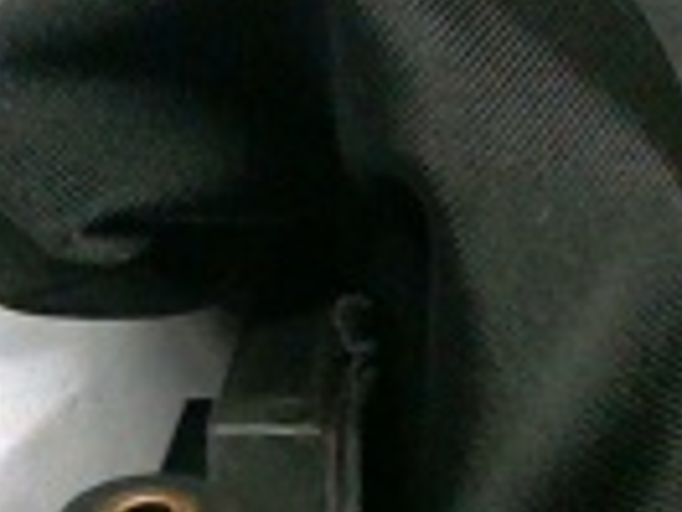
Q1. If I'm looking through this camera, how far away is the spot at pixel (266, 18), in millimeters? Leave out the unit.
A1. 76

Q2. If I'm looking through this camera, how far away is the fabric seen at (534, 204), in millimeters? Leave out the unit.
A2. 69

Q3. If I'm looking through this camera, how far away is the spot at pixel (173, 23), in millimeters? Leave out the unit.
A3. 77

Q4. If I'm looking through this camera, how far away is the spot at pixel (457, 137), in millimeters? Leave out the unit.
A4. 69

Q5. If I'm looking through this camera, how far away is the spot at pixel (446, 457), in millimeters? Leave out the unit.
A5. 70

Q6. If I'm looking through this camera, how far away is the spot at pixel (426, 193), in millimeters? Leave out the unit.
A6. 69

